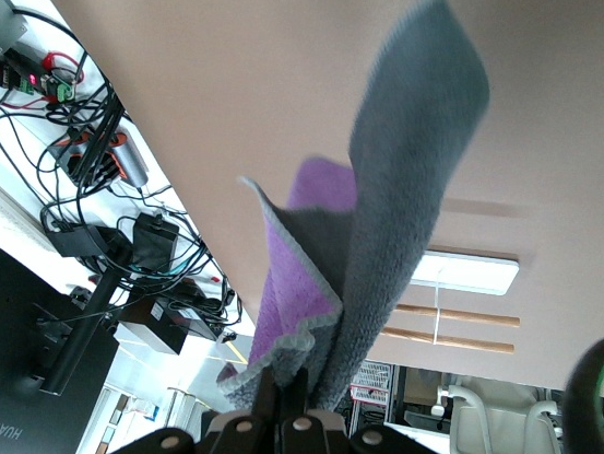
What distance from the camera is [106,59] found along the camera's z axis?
503 mm

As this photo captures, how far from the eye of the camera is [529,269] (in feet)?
1.94

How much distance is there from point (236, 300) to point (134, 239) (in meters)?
0.28

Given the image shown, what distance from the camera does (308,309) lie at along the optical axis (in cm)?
16.8

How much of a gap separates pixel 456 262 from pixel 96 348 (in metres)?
0.89

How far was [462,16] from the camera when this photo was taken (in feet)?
1.17

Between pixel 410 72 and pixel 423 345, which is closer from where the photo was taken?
pixel 410 72

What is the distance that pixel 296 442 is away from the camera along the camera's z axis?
10.6cm

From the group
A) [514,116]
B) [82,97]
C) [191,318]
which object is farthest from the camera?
[191,318]

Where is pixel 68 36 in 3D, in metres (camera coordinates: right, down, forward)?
(-0.282, -0.229, 0.516)

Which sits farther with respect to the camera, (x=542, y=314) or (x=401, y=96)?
(x=542, y=314)

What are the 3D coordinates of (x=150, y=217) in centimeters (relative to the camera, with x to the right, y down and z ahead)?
(-29.3, -1.9, 82.4)

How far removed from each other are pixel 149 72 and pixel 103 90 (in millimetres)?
116

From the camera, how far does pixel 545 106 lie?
15.60 inches

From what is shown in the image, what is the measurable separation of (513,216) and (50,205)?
83.9 centimetres

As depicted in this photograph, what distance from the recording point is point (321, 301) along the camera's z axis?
16.5cm

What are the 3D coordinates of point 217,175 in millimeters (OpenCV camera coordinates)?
(-121, -74, 613)

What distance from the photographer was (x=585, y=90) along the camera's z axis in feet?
1.23

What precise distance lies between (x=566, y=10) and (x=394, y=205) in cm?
29.7

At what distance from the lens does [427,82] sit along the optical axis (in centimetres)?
16.2

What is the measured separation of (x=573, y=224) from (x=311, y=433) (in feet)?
1.68

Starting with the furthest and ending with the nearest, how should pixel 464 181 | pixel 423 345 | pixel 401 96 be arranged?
pixel 423 345 > pixel 464 181 > pixel 401 96

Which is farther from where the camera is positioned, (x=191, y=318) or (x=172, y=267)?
(x=191, y=318)
